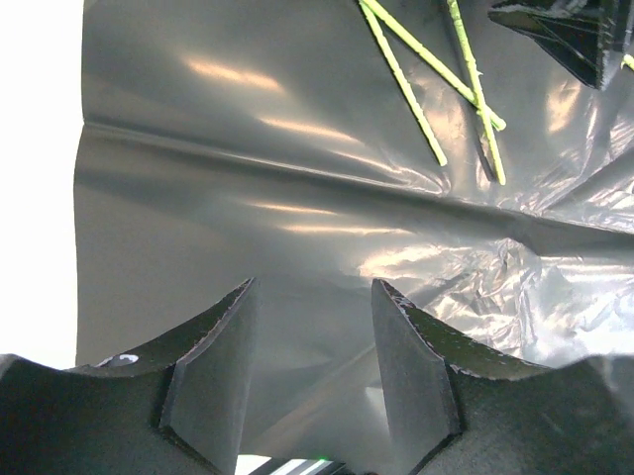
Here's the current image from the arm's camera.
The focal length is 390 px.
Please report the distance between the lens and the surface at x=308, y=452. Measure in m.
0.344 metres

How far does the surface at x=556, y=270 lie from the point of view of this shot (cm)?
34.4 centimetres

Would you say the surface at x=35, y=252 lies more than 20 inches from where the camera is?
no

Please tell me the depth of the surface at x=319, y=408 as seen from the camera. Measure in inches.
12.9 inches

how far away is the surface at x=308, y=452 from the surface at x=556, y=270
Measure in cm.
27.4 centimetres

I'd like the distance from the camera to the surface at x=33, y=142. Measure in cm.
20.3 centimetres

